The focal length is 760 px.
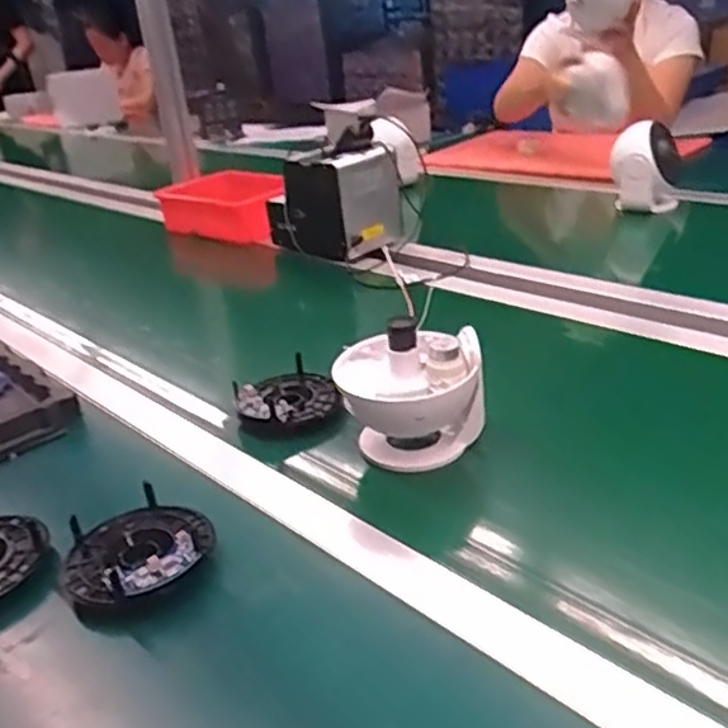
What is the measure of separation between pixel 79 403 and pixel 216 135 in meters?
2.13

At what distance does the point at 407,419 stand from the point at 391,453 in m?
0.07

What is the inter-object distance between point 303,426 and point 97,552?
220 millimetres

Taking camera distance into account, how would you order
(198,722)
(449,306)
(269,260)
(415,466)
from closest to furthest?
(198,722), (415,466), (449,306), (269,260)

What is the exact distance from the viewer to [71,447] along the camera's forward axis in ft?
2.45

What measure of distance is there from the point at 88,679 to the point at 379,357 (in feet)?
1.12

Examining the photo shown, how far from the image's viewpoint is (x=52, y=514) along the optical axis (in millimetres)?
753

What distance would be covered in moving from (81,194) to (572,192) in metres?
1.20

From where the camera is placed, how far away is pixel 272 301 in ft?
4.15

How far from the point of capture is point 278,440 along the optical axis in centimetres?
69.1

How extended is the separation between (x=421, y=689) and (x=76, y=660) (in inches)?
8.45

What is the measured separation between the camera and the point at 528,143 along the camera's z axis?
1850mm

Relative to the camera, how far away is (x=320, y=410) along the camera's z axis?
711 millimetres

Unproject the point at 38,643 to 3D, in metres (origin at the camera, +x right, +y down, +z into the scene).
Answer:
(-0.208, 0.178, 0.483)

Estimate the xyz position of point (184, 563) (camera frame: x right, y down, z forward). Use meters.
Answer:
(-0.120, 0.133, 0.505)

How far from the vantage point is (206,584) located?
0.50 meters

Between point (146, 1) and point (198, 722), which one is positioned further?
point (146, 1)

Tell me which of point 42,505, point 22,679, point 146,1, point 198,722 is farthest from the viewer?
point 146,1

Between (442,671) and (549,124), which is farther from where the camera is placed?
(549,124)

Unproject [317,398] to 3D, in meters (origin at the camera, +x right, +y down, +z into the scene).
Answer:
(-0.044, 0.033, 0.725)

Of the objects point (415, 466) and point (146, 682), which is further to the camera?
point (415, 466)

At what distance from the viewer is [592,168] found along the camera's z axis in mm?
1892

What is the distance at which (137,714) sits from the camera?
1.385ft
